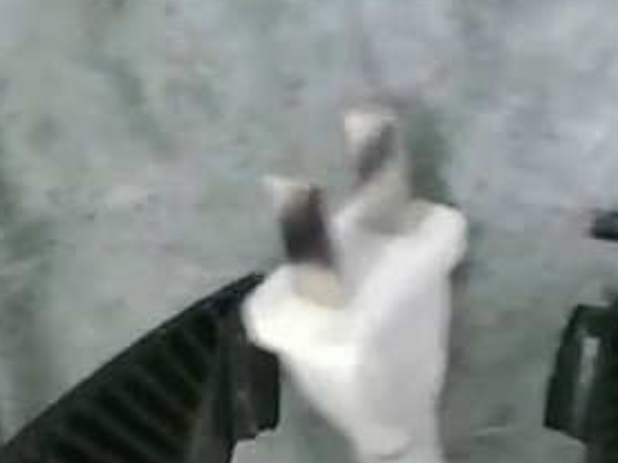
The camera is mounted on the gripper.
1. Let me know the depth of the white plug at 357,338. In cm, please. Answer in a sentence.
The white plug at 357,338 sits about 10.4 cm away.
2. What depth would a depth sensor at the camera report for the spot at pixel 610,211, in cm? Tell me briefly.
About 10.9 cm.
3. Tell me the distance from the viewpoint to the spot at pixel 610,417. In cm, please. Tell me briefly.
Depth: 10.1 cm.
